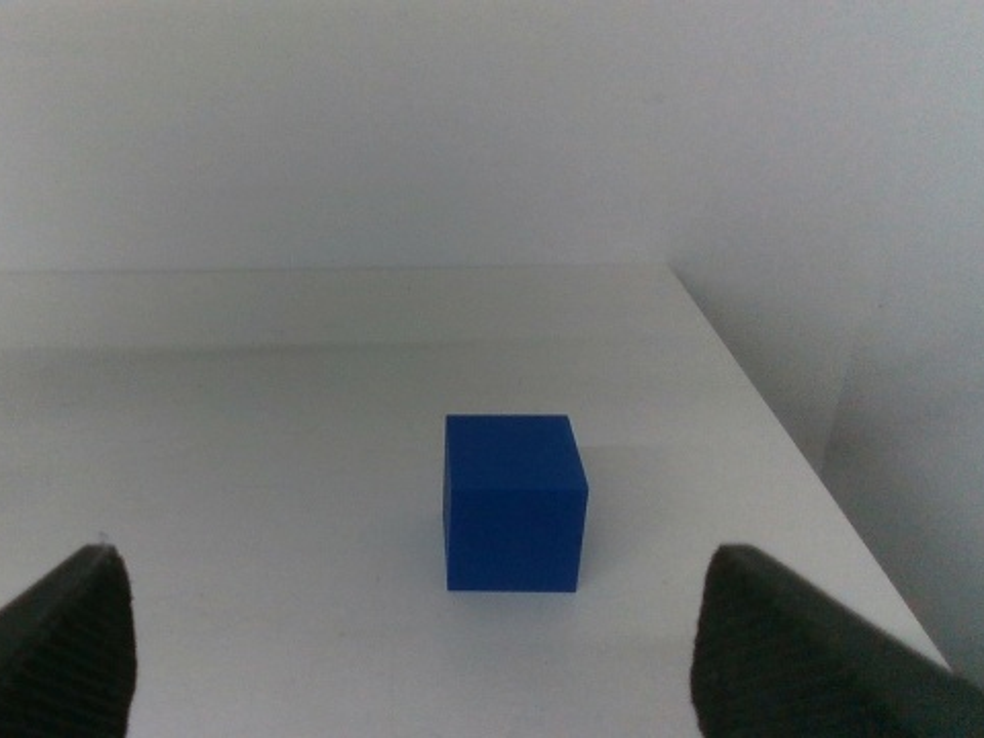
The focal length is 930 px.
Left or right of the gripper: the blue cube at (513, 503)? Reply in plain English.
Right for the blue cube at (513, 503).
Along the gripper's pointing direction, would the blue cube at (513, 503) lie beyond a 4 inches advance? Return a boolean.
True
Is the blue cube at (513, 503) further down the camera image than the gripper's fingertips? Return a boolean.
False.
